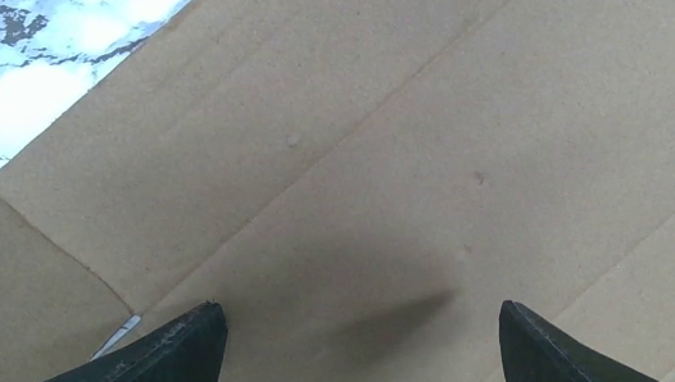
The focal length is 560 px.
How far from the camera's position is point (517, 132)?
0.159 m

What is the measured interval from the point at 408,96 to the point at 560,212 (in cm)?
6.0

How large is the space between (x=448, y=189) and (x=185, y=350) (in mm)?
83

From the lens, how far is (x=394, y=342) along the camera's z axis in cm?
16.4

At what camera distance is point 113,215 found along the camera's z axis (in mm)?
145

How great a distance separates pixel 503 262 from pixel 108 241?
0.363ft

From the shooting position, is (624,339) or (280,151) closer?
(280,151)

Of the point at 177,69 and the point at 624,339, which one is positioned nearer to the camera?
the point at 177,69

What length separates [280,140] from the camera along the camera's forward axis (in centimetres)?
14.9

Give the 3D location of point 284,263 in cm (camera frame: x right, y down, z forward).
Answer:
(-1.4, 2.0, 15.5)

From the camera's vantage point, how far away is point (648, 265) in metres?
0.174

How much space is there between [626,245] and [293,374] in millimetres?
113

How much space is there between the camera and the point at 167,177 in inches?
5.76

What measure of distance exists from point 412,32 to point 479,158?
0.039 m

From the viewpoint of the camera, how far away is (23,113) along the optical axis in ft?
0.456

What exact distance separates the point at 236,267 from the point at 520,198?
0.084m

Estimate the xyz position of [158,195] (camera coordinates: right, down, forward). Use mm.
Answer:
(-45, 1, 146)

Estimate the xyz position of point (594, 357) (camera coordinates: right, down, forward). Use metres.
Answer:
(0.048, 0.031, 0.097)

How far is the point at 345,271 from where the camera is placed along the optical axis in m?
0.158

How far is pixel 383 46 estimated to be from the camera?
0.490 feet
